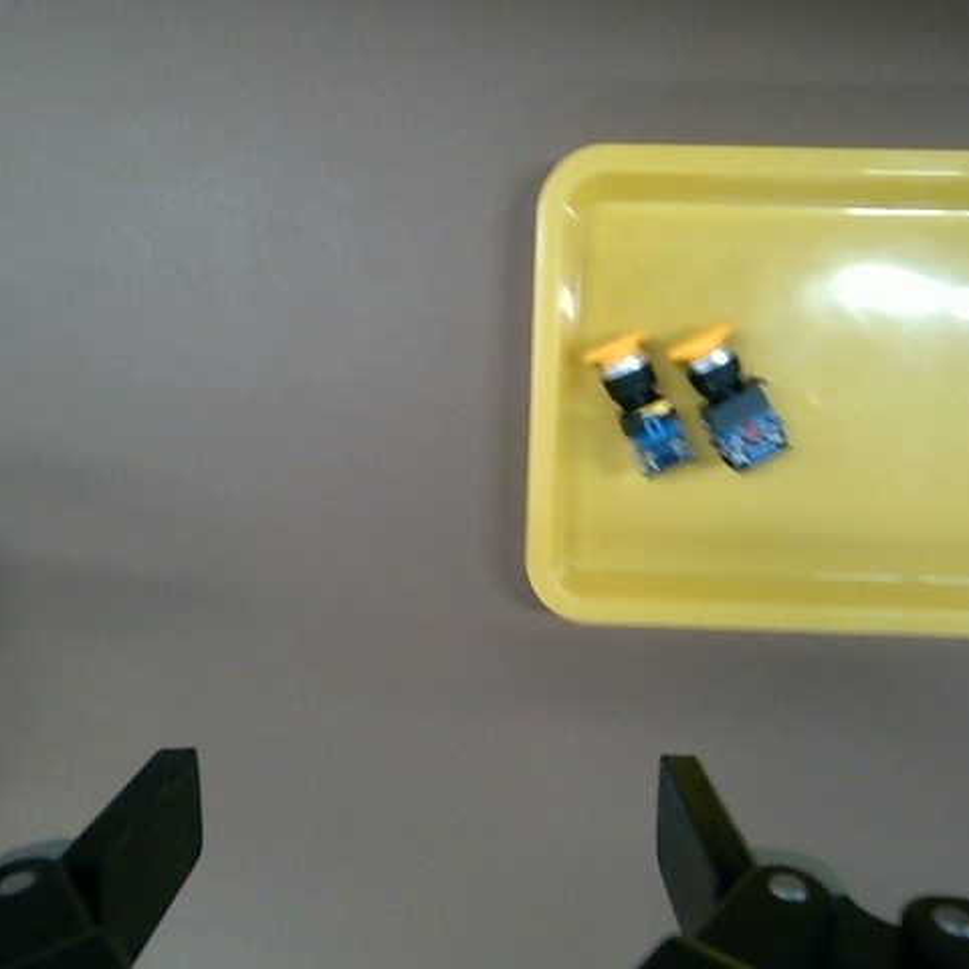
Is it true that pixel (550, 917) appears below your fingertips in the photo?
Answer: Yes.
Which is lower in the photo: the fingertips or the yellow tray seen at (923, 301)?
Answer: The fingertips are lower in the photo.
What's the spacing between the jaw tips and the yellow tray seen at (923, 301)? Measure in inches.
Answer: It's 16.4 inches.
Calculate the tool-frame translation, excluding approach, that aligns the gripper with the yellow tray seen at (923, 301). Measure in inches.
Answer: Move 10.4 inches to the right and 5.2 inches up.
